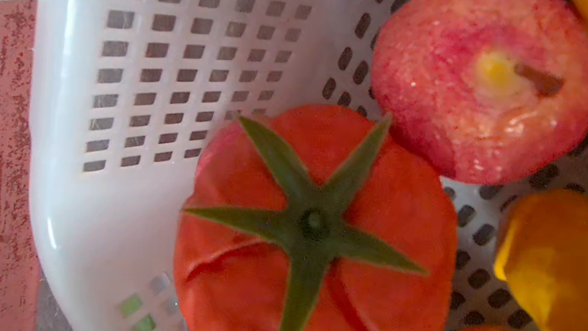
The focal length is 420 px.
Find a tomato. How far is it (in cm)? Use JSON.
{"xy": [376, 310], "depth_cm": 8.9}
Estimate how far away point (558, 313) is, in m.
0.108
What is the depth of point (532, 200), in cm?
12.7
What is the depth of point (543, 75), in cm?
10.0
